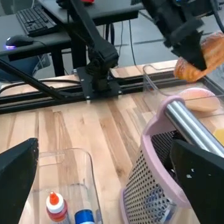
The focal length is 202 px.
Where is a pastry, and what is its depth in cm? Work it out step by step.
Position in the image: (223, 45)
Endpoints: (201, 41), (218, 66)
Apparent size = √((218 − 201)² + (66 − 41)²) = 30 px
Real size ≈ 6.2 cm
Depth = focal length × real size ÷ apparent size = 202 × 6.2 ÷ 30 = 41.7 cm
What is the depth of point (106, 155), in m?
0.507
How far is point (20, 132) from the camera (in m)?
0.590
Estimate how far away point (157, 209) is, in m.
0.262
